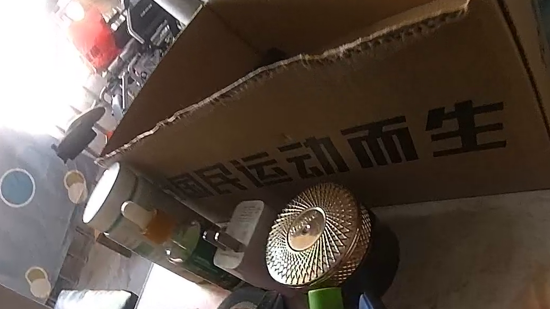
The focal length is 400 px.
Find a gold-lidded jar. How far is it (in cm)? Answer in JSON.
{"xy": [317, 244], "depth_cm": 18.7}
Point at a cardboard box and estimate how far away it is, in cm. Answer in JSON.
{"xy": [376, 57], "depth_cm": 12.8}
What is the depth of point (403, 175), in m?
0.19
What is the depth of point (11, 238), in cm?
175.4
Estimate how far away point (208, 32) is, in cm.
38.5
